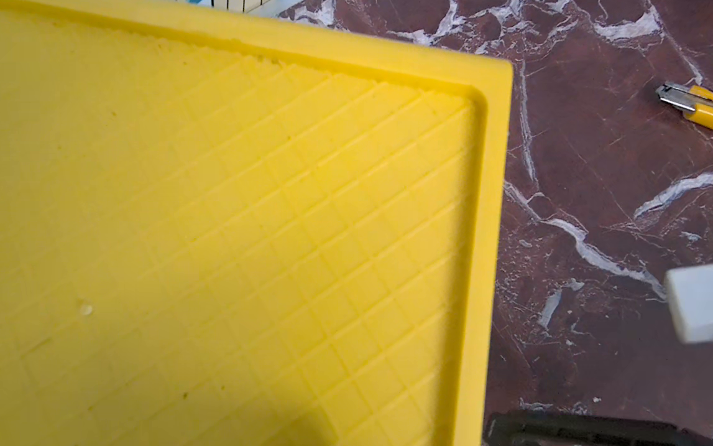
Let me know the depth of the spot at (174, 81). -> About 4.9 inches from the camera.
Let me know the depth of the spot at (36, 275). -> About 4.1 inches from the camera.
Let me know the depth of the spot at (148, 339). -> About 4.0 inches from the camera.
